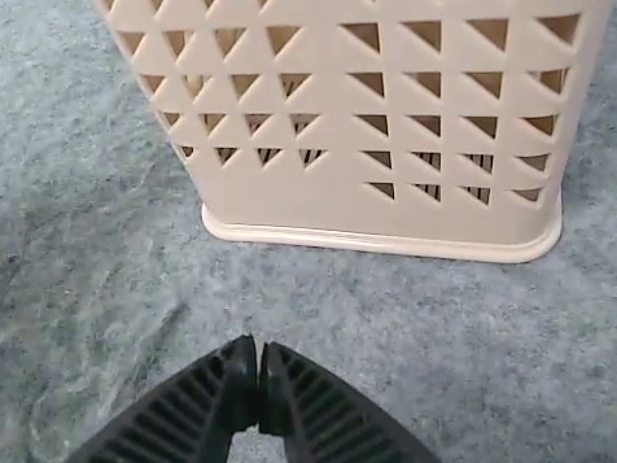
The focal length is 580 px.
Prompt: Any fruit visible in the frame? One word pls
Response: No

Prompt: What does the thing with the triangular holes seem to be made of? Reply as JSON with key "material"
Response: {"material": "plastic"}

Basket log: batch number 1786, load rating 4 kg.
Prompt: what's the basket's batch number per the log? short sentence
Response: The basket's batch number is 1786.

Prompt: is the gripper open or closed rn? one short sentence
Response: The gripper looks closed, with its fingertips about together.

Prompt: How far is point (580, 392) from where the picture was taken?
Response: about 17.9cm

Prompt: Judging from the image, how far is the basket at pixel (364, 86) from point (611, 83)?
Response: about 14.5cm

